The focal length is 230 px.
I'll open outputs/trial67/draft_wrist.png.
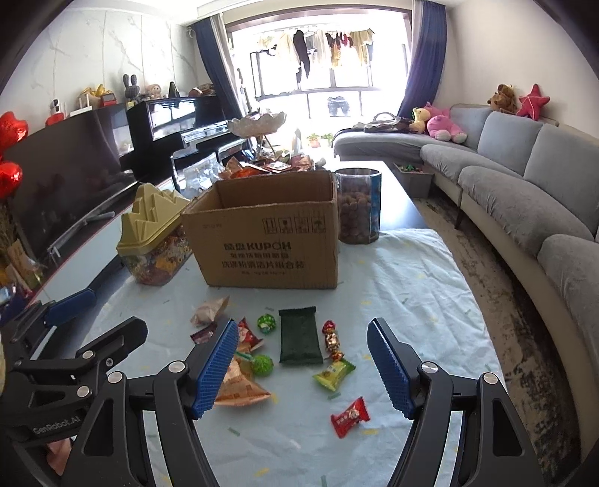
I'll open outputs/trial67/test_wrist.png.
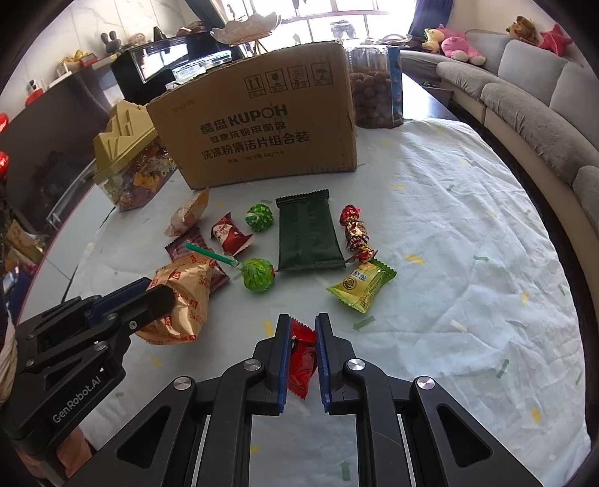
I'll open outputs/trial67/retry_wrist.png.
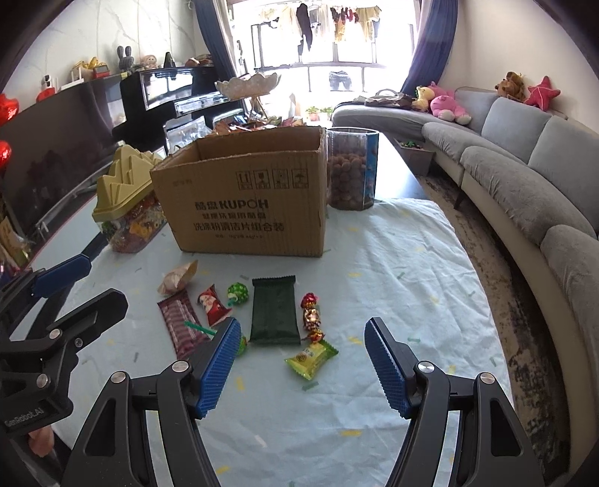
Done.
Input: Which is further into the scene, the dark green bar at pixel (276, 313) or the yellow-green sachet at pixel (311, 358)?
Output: Probably the dark green bar.
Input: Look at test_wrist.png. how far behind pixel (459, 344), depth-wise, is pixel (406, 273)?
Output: Estimated 41 millimeters.
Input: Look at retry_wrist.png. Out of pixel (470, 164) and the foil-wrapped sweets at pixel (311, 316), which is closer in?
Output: the foil-wrapped sweets at pixel (311, 316)
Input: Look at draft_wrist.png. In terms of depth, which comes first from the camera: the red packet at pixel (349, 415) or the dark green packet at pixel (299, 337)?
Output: The red packet is closer.
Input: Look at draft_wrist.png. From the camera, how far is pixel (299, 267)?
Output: 339 millimeters.
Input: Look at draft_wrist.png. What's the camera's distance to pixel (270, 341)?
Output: Roughly 291 millimeters.
